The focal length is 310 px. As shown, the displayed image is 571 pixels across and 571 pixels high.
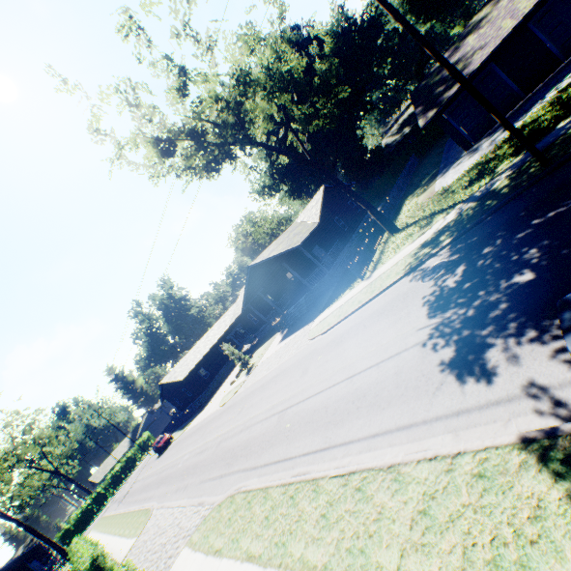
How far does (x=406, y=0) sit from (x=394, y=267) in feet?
173

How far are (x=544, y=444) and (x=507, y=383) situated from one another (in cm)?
143

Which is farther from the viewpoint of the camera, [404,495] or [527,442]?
[404,495]

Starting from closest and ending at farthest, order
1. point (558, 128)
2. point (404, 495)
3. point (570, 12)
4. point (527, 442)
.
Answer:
point (527, 442), point (404, 495), point (558, 128), point (570, 12)

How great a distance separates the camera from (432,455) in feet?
17.7

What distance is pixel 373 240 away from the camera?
22427 mm

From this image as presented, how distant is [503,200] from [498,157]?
5722 mm

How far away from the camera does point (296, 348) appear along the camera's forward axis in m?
20.7

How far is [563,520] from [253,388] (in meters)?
20.7

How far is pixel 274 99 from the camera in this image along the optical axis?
16978 mm

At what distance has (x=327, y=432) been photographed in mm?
9301

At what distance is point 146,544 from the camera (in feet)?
53.6

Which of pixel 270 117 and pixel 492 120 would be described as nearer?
pixel 492 120

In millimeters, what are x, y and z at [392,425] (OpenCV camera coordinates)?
(2480, 3236, 7047)

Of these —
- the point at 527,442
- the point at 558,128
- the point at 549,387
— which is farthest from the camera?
the point at 558,128

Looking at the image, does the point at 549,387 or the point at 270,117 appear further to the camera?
the point at 270,117

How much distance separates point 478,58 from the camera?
18.1 meters

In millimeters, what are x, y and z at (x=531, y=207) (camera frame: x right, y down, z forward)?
(7199, -2277, 8921)

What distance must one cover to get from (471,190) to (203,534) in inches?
711

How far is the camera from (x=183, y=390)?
45.7 metres

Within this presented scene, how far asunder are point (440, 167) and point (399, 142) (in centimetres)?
2935

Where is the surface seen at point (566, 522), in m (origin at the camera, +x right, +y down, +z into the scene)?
(3.10, 2.61, 3.32)

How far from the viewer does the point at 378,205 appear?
4300 cm
